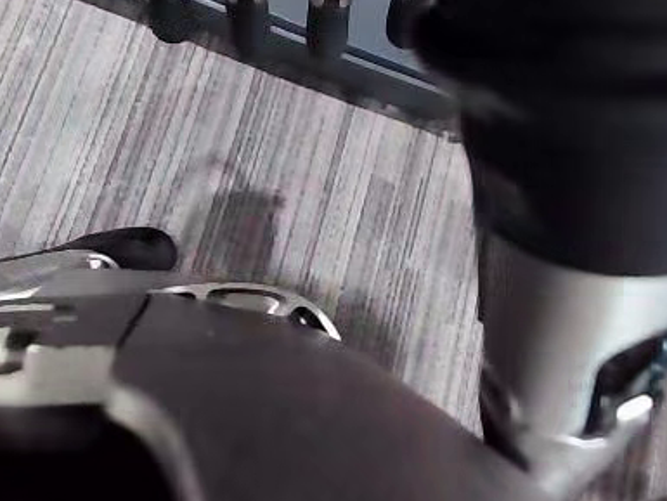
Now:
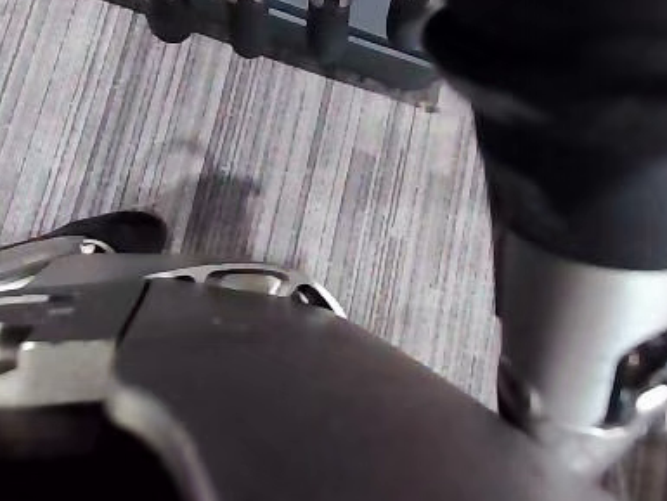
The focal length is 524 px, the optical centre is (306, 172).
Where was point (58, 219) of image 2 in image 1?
[73, 231]
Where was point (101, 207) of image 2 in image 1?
[116, 221]
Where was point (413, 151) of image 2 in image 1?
[433, 181]
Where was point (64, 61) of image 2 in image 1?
[90, 77]
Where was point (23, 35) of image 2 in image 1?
[52, 51]
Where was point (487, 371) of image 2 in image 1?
hidden
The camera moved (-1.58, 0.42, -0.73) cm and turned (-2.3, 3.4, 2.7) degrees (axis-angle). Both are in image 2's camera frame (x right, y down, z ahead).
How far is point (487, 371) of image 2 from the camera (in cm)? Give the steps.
Match in image 1: hidden, so can't triangulate
Depth by eye ~ 60.9 cm
